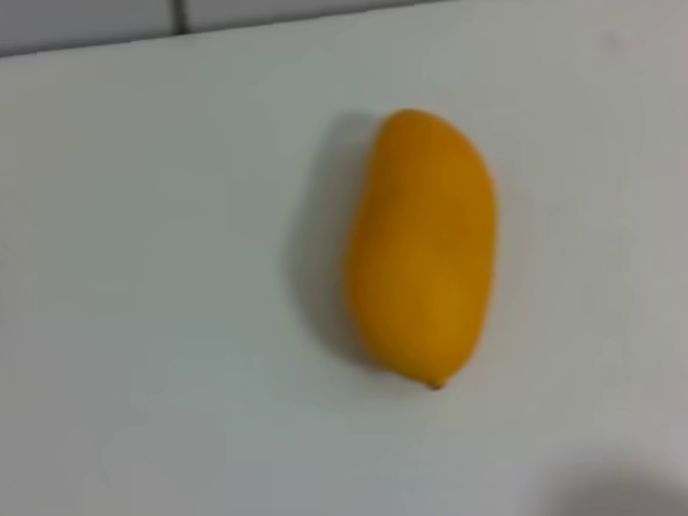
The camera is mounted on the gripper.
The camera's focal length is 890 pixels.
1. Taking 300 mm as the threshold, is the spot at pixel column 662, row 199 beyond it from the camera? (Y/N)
Y
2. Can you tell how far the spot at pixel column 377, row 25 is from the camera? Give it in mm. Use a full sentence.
From the viewpoint of this photo, the spot at pixel column 377, row 25 is 429 mm away.
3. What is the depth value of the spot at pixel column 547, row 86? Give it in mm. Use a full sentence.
Measured from the camera, the spot at pixel column 547, row 86 is 434 mm away.
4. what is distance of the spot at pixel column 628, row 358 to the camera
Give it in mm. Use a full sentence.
From where the picture was taken, the spot at pixel column 628, row 358 is about 400 mm away.
